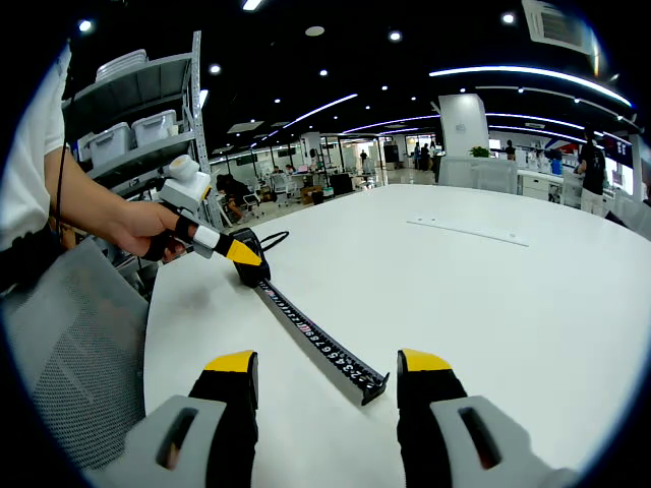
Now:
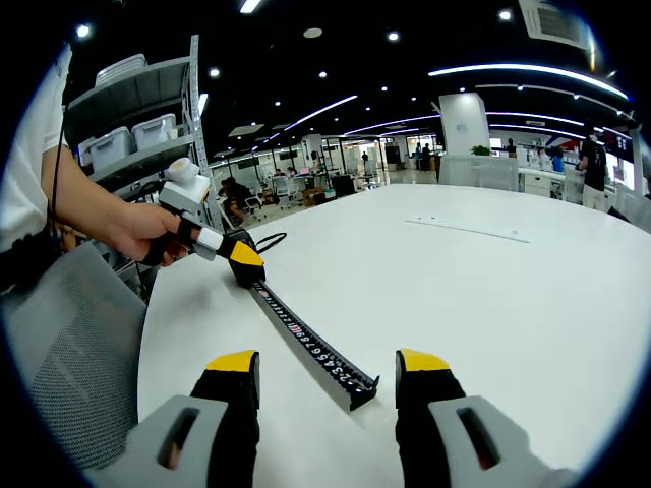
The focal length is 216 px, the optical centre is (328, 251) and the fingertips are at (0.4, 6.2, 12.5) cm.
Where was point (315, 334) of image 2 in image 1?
[325, 334]
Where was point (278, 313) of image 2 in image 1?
[286, 312]
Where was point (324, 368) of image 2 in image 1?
[336, 366]
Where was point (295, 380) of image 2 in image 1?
[298, 379]
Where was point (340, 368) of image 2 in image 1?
[350, 366]
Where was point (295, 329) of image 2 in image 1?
[304, 328]
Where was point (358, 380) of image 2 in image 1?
[369, 377]
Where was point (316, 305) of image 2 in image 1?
[323, 304]
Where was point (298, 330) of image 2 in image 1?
[307, 329]
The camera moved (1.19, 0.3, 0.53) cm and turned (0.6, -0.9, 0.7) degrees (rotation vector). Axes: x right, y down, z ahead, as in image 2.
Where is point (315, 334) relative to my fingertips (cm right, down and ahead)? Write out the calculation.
In image 1: (325, 334)
Lens distortion: small
Corrected for the turn = (325, 334) rotated by (-0.6, 0.9, -0.7) degrees = (329, 337)
Parallax in x = 329 - 315 = 14 px
Pixels from centre = 329 - 328 = 1 px
Depth = (focal length * move right - pixels from centre * move ahead) / parallax = (216 * 1.19 - 1 * 0.53) / 14 = (257.04 - 0.53) / 14 = 256.51 / 14 = 18.3 cm
Right of the camera: about -1.2 cm
Down from the camera: about 7.5 cm
Offset = (right, down, depth) - fingertips = (-1.2, 7.5, 18.3) - (0.4, 6.2, 12.5) = (-1.6, 1.3, 5.8) cm
Would closing now pinch that exact spot? no
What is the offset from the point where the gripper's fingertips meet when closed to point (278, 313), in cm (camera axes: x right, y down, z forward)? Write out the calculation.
In image 1: (286, 312)
Lens distortion: too large to triangulate
Estimated depth: about 22.6 cm
Right of the camera: about -5.6 cm
Down from the camera: about 6.9 cm
Offset = (right, down, depth) - fingertips = (-5.6, 6.9, 22.6) - (0.4, 6.2, 12.5) = (-6.0, 0.7, 10.1) cm
Would closing now pinch that exact spot? no
